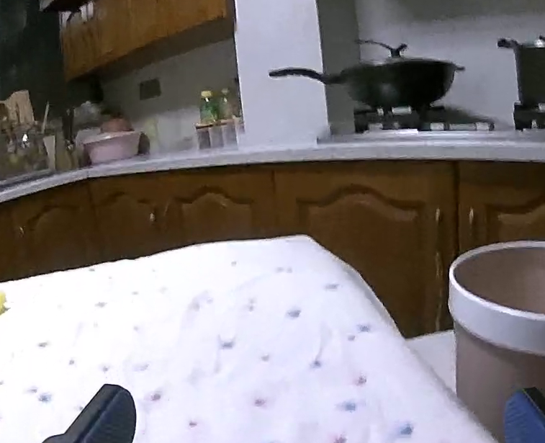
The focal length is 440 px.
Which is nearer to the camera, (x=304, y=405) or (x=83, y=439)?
(x=83, y=439)

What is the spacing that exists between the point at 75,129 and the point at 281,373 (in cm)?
199.2

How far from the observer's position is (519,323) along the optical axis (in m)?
0.289

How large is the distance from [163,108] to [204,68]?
1.058 feet

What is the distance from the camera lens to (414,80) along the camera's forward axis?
3.529 feet

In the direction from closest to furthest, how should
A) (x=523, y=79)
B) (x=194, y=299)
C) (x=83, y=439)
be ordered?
(x=83, y=439) < (x=194, y=299) < (x=523, y=79)

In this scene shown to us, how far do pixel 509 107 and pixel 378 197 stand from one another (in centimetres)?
64.6

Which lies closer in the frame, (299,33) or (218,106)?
(299,33)

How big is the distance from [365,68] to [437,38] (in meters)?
0.410

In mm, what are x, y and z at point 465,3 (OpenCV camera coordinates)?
(597, -716, 1208)

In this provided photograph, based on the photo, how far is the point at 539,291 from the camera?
0.437 meters

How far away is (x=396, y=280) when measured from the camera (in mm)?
973

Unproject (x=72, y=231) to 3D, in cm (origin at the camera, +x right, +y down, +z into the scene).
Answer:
(-77.4, 2.6, 159.0)

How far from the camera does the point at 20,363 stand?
1.190 ft

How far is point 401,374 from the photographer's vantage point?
28.2cm

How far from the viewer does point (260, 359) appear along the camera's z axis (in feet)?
1.089

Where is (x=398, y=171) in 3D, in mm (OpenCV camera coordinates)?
(265, -110, 913)

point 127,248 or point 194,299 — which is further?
point 127,248

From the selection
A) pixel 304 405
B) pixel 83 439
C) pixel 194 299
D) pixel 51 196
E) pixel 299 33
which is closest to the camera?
pixel 83 439

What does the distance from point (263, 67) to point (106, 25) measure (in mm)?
935

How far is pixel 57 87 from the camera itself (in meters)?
2.132

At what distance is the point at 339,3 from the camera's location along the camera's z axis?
4.436ft

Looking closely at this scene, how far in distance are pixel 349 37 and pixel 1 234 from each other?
4.537ft
